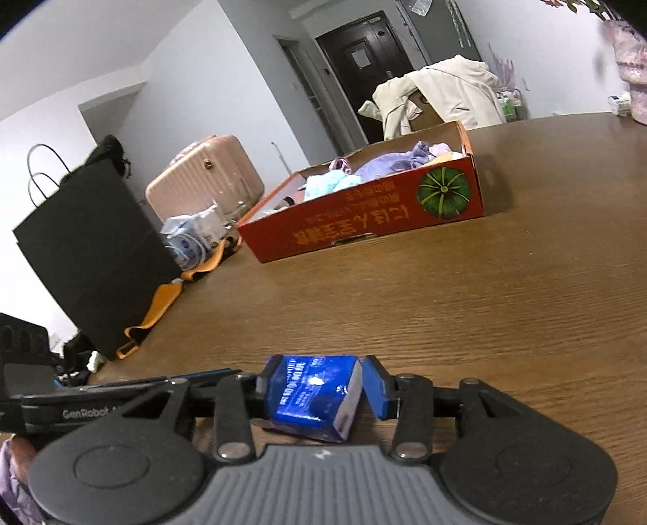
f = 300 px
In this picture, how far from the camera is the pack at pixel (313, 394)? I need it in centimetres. 14.6 cm, roughly.
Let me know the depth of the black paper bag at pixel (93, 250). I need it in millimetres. Close to 440 mm.
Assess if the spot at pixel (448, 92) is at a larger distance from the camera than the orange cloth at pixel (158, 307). yes
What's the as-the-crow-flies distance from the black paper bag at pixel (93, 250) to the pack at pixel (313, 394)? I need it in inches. I get 21.1 in.
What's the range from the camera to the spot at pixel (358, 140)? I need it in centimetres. Maybe 429.6 cm.
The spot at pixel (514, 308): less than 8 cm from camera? no
